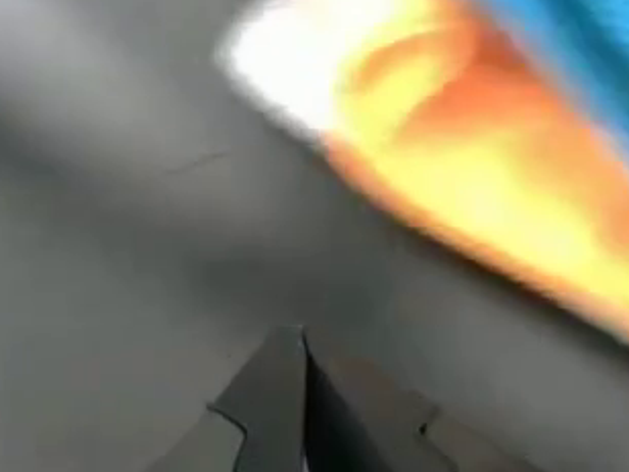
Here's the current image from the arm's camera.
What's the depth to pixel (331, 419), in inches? about 3.2in
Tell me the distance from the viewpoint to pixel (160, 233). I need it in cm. about 18.8cm
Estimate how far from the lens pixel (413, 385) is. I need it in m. about 0.154m
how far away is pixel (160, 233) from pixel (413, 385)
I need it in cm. about 8.3cm
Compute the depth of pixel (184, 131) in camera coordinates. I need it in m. about 0.199m
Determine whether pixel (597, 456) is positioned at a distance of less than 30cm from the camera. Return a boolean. true
